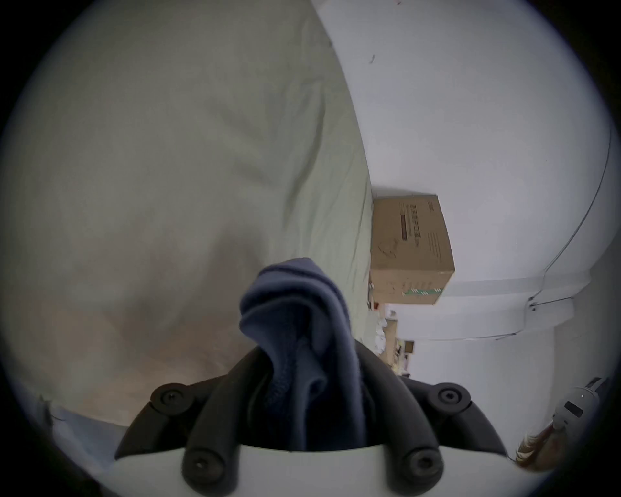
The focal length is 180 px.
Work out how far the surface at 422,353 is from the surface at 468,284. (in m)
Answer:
1.59 meters
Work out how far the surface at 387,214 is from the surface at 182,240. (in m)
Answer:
1.26 meters
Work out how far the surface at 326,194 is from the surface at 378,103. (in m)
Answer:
0.85 meters
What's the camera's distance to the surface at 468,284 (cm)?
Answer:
179 centimeters
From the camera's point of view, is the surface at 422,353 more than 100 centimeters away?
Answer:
Yep
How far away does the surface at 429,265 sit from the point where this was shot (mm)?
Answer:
871 millimeters
